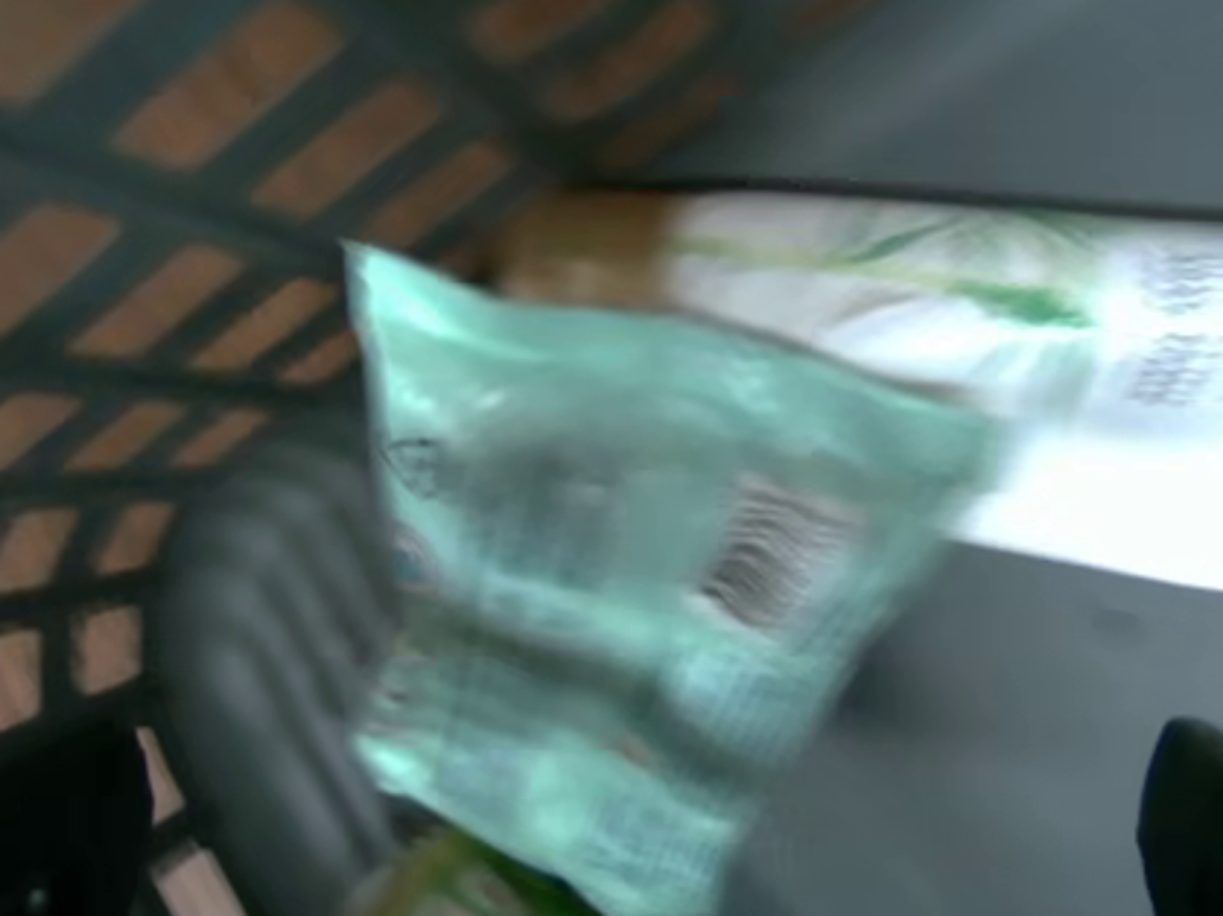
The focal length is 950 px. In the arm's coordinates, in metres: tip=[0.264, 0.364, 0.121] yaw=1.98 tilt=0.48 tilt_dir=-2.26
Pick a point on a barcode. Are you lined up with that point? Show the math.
Barcode: at (789, 532)
Spot straight below the gripper: (700, 644)
Offset right in the picture: about 0.013 m
Offset up in the picture: about 0.018 m
Picture right, in the arm's axes = (cos(yaw), sin(yaw)) = (cos(1.98), sin(1.98)) = (-0.398, 0.917)
Picture up, in the arm's axes = (-sin(yaw), cos(yaw)) = (-0.917, -0.398)
Move = offset right * picture right + offset up * picture up = 0.013 * (-0.398, 0.917) + 0.018 * (-0.917, -0.398) = (-0.022, 0.005) m
Goal = tip + move = (0.264, 0.364) + (-0.022, 0.005) = (0.242, 0.369) m
Length of the move = sqrt((-0.022)^2 + 0.005^2) = 0.023 m
Lined up (within 0.02 m)? 0.023 >= 0.02, so no
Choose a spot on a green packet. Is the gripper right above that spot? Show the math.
Green packet: at (672, 494)
Spot straight below the gripper: (700, 644)
Offset right in the picture: about -0.004 m
Offset up in the picture: about 0.024 m
Picture right, in the arm's axes = (cos(yaw), sin(yaw)) = (cos(1.98), sin(1.98)) = (-0.398, 0.917)
Picture up, in the arm's axes = (-sin(yaw), cos(yaw)) = (-0.917, -0.398)
Move = offset right * picture right + offset up * picture up = -0.004 * (-0.398, 0.917) + 0.024 * (-0.917, -0.398) = (-0.020, -0.013) m
Goal = tip + move = (0.264, 0.364) + (-0.020, -0.013) = (0.244, 0.351) m
Length of the move = sqrt((-0.020)^2 + (-0.013)^2) = 0.024 m
Lined up (within 0.02 m)? 0.024 >= 0.02, so no
